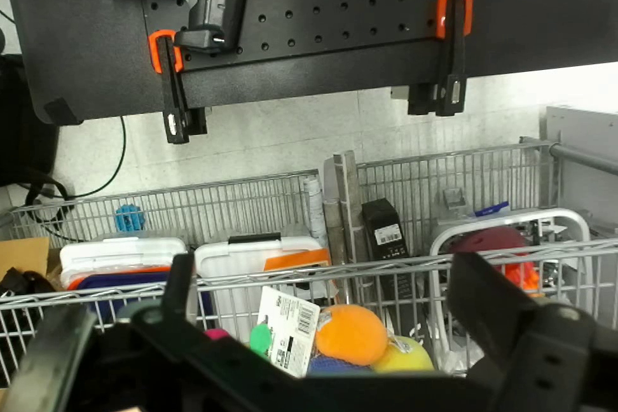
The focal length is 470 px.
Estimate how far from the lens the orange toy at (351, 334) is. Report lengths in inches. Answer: About 20.8 inches.
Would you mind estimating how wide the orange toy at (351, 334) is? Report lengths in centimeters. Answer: About 7.8 centimeters.
